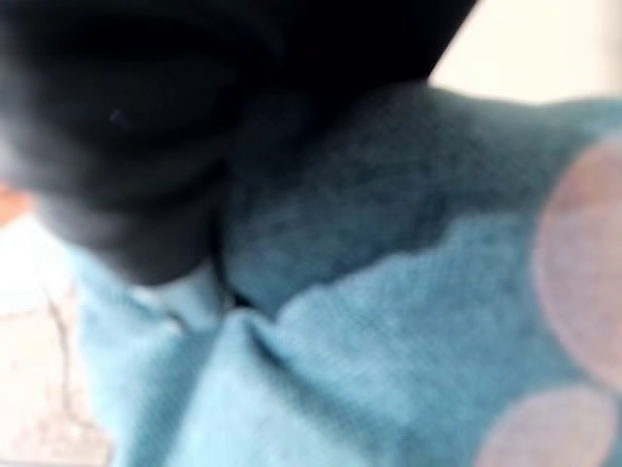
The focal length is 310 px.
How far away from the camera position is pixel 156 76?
46 millimetres

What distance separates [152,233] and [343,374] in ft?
0.163

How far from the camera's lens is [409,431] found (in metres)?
0.063

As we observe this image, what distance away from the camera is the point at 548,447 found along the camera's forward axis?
60mm

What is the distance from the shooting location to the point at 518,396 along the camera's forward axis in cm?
6.1

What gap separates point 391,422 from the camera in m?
0.064

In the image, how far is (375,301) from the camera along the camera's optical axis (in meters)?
0.063

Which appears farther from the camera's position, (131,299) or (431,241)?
(131,299)

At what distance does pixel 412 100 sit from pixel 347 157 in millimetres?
17

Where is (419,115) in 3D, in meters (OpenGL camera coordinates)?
(0.024, 0.026, -0.061)

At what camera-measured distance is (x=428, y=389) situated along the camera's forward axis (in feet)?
0.203

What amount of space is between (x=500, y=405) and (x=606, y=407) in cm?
2.0

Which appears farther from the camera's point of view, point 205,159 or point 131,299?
point 131,299

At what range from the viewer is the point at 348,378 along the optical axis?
0.213 feet

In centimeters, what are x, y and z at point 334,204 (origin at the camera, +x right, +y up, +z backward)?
(0.8, 0.9, -6.5)

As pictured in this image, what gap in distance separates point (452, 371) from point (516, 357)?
0.012m

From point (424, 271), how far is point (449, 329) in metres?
0.013

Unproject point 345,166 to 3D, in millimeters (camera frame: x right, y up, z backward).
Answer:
(10, 17, -64)

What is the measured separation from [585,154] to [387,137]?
3.6cm

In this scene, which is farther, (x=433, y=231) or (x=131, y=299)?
(x=131, y=299)

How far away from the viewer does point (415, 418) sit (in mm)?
63
